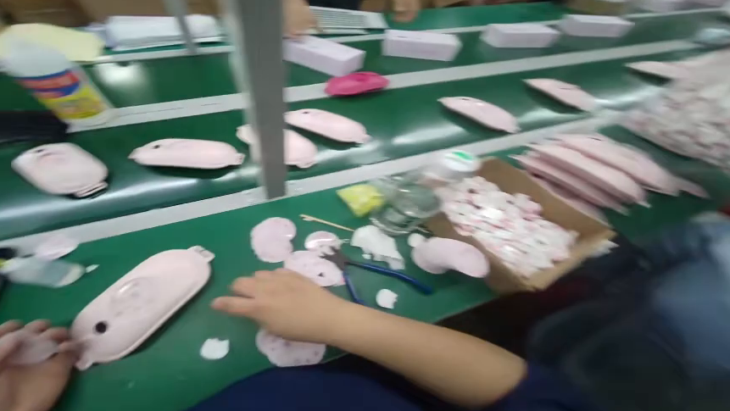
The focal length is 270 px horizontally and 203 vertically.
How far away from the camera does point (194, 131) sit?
1.921 feet

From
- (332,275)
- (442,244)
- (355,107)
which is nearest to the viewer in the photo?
(332,275)

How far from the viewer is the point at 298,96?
63.6cm

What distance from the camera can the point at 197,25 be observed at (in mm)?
523

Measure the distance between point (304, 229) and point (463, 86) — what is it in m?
0.890

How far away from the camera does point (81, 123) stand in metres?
0.427

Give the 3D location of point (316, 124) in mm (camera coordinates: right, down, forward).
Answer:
(-107, -232, 561)

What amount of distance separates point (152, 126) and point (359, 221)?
59.5 centimetres

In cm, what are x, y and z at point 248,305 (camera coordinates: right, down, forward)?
(-12.4, 14.2, 26.7)

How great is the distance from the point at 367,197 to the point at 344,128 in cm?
24.2

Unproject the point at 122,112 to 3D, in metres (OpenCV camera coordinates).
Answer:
(-0.514, -0.265, 0.462)

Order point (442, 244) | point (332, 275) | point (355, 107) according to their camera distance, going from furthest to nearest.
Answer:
point (355, 107) → point (442, 244) → point (332, 275)

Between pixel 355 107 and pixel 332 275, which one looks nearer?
pixel 332 275

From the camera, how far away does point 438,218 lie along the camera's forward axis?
1.454ft

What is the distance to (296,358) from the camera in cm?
31.9

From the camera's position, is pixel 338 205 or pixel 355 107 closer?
pixel 338 205

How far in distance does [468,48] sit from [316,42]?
0.856 meters

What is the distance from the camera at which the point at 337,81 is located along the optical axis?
2.295ft

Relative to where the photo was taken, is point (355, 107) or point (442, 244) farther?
point (355, 107)

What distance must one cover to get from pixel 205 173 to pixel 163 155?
0.087 m

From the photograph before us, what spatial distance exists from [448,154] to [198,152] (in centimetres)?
42.5

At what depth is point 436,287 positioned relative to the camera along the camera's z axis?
41.9 centimetres

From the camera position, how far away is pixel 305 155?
1.675 ft
